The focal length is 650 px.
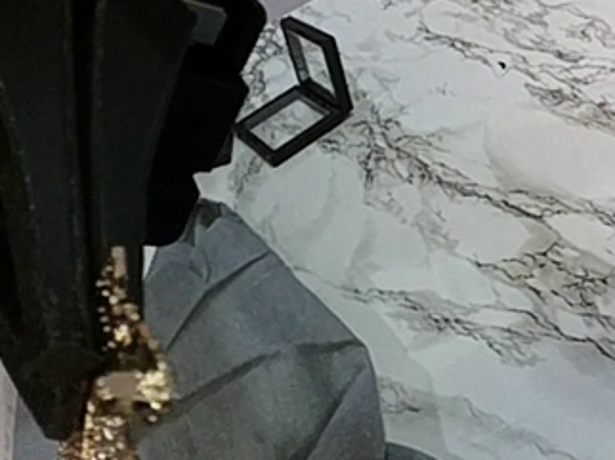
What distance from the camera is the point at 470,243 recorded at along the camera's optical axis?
0.395m

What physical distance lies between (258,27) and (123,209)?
79 mm

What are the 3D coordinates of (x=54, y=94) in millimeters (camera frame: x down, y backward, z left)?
(-21, -94, 39)

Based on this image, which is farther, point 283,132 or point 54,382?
point 283,132

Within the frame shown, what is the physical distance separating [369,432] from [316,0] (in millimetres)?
532

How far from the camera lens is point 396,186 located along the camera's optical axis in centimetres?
45.0

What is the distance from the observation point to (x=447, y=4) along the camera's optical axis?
60.2cm

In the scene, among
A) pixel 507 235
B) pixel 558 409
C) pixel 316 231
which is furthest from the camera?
pixel 316 231

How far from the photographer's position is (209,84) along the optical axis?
14.9cm

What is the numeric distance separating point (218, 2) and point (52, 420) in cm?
10.4

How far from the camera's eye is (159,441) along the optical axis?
0.321 meters

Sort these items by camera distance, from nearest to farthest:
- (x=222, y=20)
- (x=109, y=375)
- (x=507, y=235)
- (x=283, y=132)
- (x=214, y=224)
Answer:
(x=109, y=375) < (x=222, y=20) < (x=214, y=224) < (x=507, y=235) < (x=283, y=132)

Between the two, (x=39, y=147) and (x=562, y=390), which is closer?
(x=39, y=147)

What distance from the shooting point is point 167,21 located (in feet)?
0.376

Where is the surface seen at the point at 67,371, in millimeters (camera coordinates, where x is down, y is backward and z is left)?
(18, -77, 30)

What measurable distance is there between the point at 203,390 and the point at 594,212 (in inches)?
10.10

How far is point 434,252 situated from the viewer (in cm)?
39.9

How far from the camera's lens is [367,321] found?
1.247ft

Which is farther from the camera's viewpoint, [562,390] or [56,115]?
[562,390]

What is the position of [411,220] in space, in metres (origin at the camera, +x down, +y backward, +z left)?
(-0.006, -0.425, -0.068)

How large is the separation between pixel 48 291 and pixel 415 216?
1.183 ft

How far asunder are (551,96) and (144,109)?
0.428 metres

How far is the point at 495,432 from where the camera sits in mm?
308
